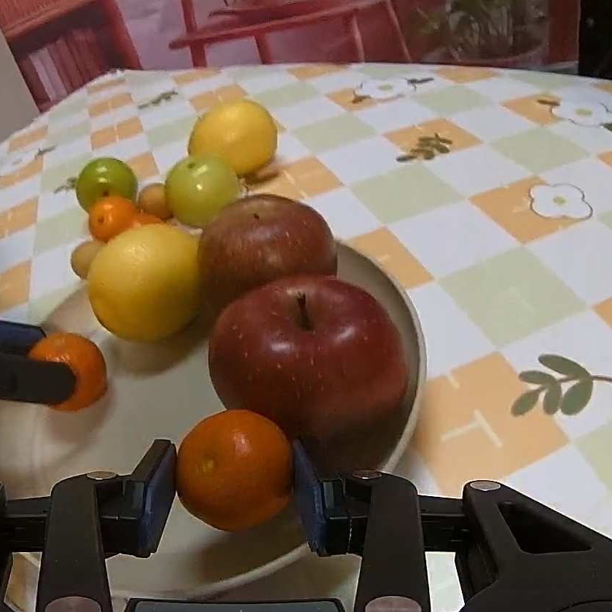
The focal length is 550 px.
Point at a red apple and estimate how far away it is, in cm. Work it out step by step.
Location: (305, 352)
Edge pixels: (217, 392), (394, 325)
Size in the image = sqrt((394 - 217)^2 + (392 - 325)^2) = 189 px
True size ≈ 6.2 cm
Distance = focal length * true size / size in the image = 550 * 6.2 / 189 = 18.0 cm
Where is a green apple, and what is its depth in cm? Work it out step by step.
Location: (200, 183)
Edge pixels: (172, 211), (228, 161)
Size in the image = sqrt((228 - 172)^2 + (211 - 161)^2) = 75 px
True size ≈ 4.6 cm
Distance = focal length * true size / size in the image = 550 * 4.6 / 75 = 33.7 cm
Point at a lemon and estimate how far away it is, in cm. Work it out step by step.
Location: (143, 279)
Edge pixels: (141, 227), (143, 341)
Size in the image = sqrt((143 - 141)^2 + (341 - 227)^2) = 114 px
True size ≈ 5.4 cm
Distance = focal length * true size / size in the image = 550 * 5.4 / 114 = 26.1 cm
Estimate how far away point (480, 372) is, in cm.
21.0
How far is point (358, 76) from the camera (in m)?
0.481
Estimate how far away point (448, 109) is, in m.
0.385
